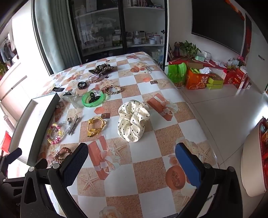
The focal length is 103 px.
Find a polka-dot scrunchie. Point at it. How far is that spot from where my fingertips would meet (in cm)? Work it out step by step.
Where the fingertips would meet: at (132, 142), depth ≈ 12.9 cm
Polka-dot scrunchie: at (132, 121), depth ≈ 21.9 cm
Ahead = object depth - fingertip depth = 21.9 - 12.9 = 9.0 cm
Right of the fingertips ≈ 0.2 cm
Down from the fingertips ≈ -2.2 cm
Straight-line distance = sqrt(ahead^2 + right^2 + down^2) = sqrt(9.0^2 + 0.2^2 + (-2.2)^2) = 9.3 cm
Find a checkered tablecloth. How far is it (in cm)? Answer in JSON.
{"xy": [150, 176], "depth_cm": 17.2}
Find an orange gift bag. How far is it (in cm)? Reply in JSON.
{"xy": [196, 80], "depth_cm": 108.7}
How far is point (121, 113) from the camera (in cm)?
23.8
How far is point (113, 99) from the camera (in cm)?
32.2
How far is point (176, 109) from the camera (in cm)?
26.5
